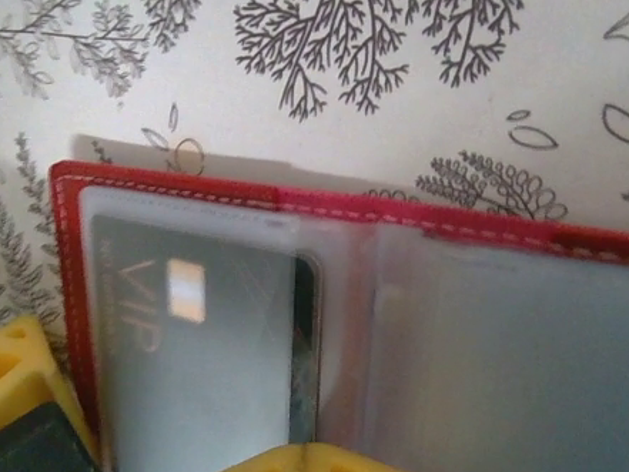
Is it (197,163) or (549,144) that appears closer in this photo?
(549,144)

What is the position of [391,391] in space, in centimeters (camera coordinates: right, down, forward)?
(1.2, 2.5, 8.9)

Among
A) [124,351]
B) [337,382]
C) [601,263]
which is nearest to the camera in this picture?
[601,263]

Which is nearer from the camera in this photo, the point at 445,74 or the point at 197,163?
the point at 445,74

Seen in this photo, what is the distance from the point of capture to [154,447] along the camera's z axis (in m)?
0.117

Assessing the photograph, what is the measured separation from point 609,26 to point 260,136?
0.054 m

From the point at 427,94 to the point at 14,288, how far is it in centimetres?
12.4

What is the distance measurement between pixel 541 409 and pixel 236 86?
2.81 inches

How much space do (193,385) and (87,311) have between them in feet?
0.101

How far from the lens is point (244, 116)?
0.099 meters

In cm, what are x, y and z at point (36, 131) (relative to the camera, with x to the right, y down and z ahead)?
(-6.6, -2.5, 13.1)

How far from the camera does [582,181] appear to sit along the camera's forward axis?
0.072m

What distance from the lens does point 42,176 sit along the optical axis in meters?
0.133

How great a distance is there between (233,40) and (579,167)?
0.195 ft

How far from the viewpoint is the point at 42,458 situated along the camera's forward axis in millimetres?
99

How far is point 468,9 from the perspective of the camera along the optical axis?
7.6 cm

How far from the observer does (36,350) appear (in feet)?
0.399

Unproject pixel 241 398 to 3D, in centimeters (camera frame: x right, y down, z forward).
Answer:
(-1.4, 3.0, 10.2)

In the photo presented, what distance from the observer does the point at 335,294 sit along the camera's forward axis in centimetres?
8.9

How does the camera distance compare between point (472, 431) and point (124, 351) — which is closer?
point (472, 431)

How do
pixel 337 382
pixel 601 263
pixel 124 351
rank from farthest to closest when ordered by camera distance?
1. pixel 124 351
2. pixel 337 382
3. pixel 601 263

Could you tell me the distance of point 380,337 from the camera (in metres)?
0.088

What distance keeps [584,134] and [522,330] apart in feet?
0.088
